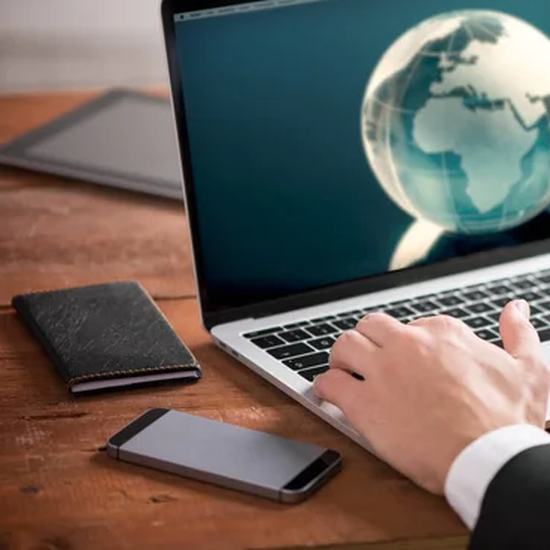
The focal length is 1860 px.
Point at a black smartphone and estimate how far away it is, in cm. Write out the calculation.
Location: (224, 453)
Endpoints: (114, 435), (334, 474)
Size in the image = √((334 − 114)² + (474 − 435)²) = 223 px
True size ≈ 11.6 cm
Distance from the camera = focal length × true size / size in the image = 1860 × 11.6 / 223 = 96.8 cm
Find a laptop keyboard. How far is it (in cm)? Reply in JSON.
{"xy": [470, 309], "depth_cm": 110.7}
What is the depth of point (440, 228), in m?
1.150
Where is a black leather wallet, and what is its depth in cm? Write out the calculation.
Location: (106, 336)
Endpoints: (12, 304), (200, 368)
Size in the image = √((200 − 12)² + (368 − 304)²) = 199 px
True size ≈ 11.3 cm
Distance from the camera = focal length × true size / size in the image = 1860 × 11.3 / 199 = 105.6 cm
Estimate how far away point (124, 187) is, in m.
1.271
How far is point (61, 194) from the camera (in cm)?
127.0
